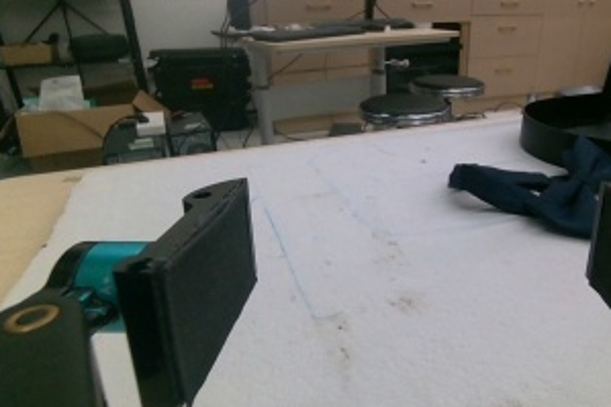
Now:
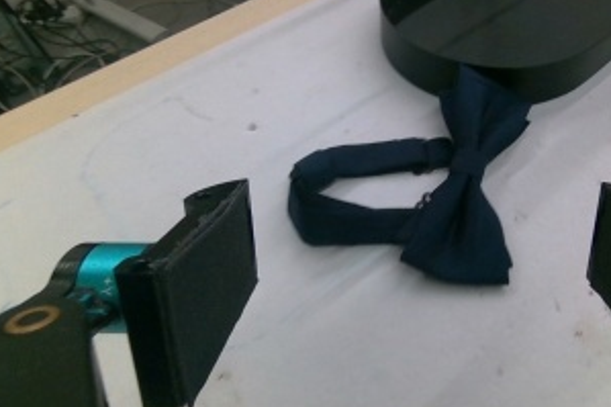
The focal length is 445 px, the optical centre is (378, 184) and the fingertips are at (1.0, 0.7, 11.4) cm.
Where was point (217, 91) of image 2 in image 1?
[401, 146]
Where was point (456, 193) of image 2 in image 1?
[572, 186]
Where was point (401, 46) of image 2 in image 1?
[535, 128]
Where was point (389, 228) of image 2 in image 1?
[522, 197]
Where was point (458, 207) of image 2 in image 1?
[573, 194]
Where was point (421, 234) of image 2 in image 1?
[545, 200]
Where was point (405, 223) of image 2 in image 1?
[533, 197]
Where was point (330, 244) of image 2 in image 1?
[475, 207]
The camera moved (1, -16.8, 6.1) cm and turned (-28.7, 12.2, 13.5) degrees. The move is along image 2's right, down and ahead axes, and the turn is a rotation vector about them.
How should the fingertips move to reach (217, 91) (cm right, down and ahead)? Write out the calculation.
Match in image 1: (401, 146)
Lens distortion: small
Corrected for the turn = (401, 146) rotated by (28.7, -12.2, -13.5) degrees = (257, -106)
Disparity in y = -106 − 91 = -197 px
Pixels from centre = -106 − 184 = -290 px
Depth = (focal length × move down − pixels from centre × move ahead) / disparity = (445 × (-16.8) − (-290) × 6.1) / (-197) = (-7476 − (-1769)) / (-197) = -5707 / (-197) = 29.0 cm
Right of the camera = (x − centre x) × depth / focal length = (217 − 378) × 29.0 / 445 = -10.5 cm
Down from the camera = (y − centre y) × depth / focal length = (91 − 184) × 29.0 / 445 = -6.1 cm
Offset = (right, down, depth) − fingertips = (-10.5, -6.1, 29.0) − (1.0, 0.7, 11.4) = (-11.5, -6.8, 17.6) cm
If I closed now, would that point be between the fingertips? no
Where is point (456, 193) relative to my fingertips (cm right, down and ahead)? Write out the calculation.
Match in image 1: (572, 186)
Lens distortion: small
Corrected for the turn = (572, 186) rotated by (28.7, -12.2, -13.5) degrees = (454, -88)
Disparity in y = -88 − 193 = -281 px
Pixels from centre = -88 − 184 = -272 px
Depth = (focal length × move down − pixels from centre × move ahead) / disparity = (445 × (-16.8) − (-272) × 6.1) / (-281) = (-7476 − (-1659.2)) / (-281) = -5816.8 / (-281) = 20.7 cm
Right of the camera = (x − centre x) × depth / focal length = (456 − 378) × 20.7 / 445 = 3.6 cm
Down from the camera = (y − centre y) × depth / focal length = (193 − 184) × 20.7 / 445 = 0.4 cm
Offset = (right, down, depth) − fingertips = (3.6, 0.4, 20.7) − (1.0, 0.7, 11.4) = (2.6, -0.3, 9.3) cm
If I closed now, would that point be between the fingertips? no
